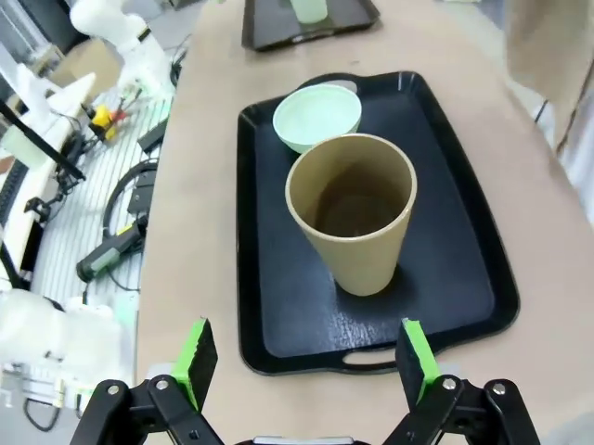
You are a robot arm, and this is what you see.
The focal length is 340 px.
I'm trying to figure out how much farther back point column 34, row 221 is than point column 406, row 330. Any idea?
63 cm

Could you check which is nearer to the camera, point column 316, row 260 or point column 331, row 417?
Point column 331, row 417

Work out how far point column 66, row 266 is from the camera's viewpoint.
67 cm

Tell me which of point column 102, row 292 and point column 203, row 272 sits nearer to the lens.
Point column 203, row 272

